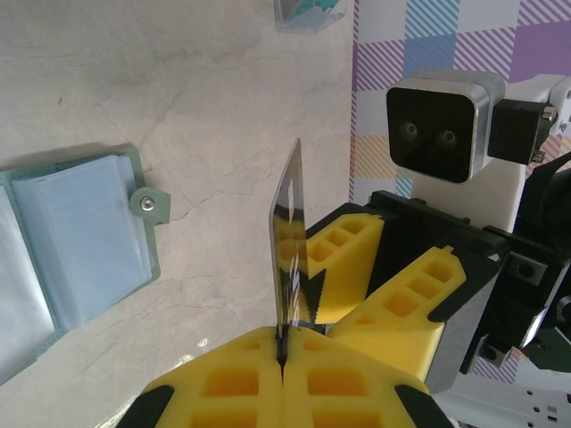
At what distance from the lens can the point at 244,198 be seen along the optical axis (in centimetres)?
37.6

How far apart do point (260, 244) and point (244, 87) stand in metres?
0.18

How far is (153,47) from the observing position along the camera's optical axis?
0.25 meters

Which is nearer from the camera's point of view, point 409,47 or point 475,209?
point 475,209

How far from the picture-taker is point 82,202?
0.675ft

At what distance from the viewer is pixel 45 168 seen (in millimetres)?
196

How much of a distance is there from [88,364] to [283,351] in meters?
0.22

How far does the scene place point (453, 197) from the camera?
0.17 meters

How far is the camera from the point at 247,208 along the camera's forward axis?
38.3cm

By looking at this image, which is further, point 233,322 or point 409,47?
point 409,47

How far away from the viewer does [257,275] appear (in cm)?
42.0

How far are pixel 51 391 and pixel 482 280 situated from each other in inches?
9.77

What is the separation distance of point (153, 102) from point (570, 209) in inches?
10.42

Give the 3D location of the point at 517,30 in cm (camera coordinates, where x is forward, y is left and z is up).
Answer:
(56.0, -38.2, 29.8)

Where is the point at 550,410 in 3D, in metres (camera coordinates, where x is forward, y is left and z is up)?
(0.374, -0.290, -0.210)

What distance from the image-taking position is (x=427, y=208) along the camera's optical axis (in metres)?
0.17

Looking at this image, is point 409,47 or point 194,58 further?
point 409,47
